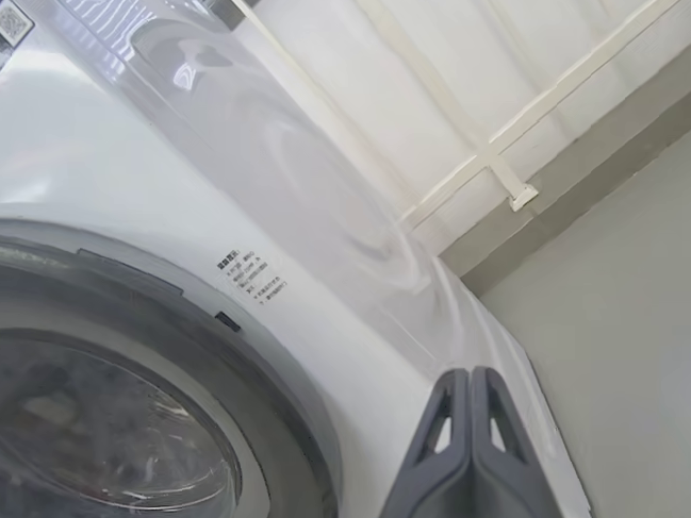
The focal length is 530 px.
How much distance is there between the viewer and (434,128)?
3.842 ft

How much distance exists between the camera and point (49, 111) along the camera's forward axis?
0.39m

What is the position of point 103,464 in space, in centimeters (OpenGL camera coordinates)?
(-23.4, -20.3, -55.9)

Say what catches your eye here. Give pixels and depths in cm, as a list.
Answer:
- white railing (509, 130): 112.3 cm

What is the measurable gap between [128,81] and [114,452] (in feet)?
1.15

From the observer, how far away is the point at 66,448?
554 millimetres

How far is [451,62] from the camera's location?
3.686 feet

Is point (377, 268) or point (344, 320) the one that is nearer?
point (344, 320)

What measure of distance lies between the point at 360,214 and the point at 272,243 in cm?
21.5

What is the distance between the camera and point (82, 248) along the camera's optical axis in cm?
40.3

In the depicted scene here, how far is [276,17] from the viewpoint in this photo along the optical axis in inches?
44.87

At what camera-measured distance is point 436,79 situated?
110.0 cm

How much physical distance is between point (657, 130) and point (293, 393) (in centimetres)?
91.2

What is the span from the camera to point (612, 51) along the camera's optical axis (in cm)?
104.6

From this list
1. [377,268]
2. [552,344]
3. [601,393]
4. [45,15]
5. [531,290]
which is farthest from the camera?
[531,290]

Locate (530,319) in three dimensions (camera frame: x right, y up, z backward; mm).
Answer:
(326, -109, -906)

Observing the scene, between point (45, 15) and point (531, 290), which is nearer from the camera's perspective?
point (45, 15)

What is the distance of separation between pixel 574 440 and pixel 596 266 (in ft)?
1.17
